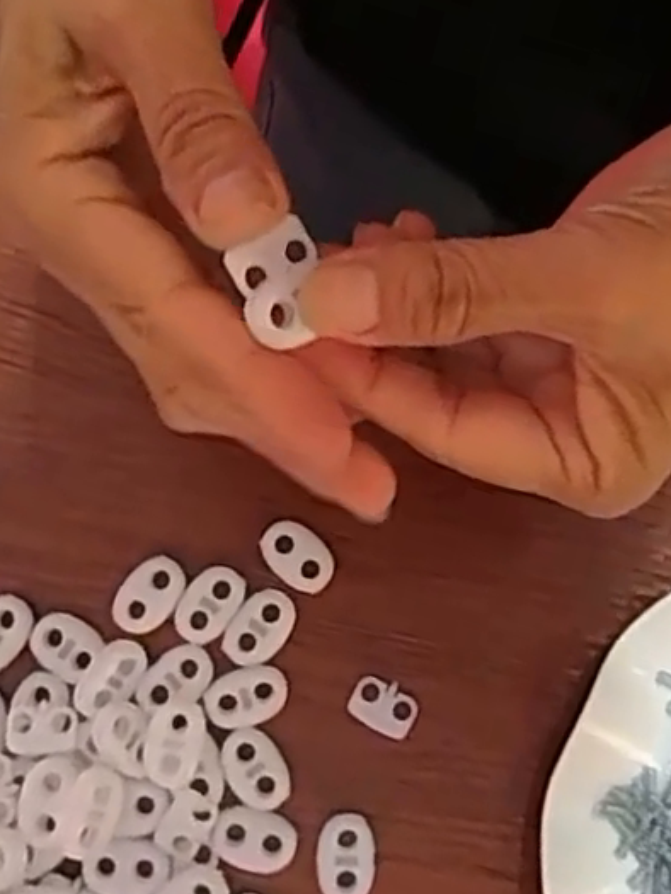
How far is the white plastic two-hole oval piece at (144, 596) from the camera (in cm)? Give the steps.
Opposite edges: (167, 557), (129, 634)
Actual span ≈ 2.4 cm
Apparent span = √((167 − 129)² + (634 − 557)²) = 86 px
Focal length ≈ 980 px
Depth = focal length × actual span / apparent span = 980 × 2.4 / 86 = 27.3 cm
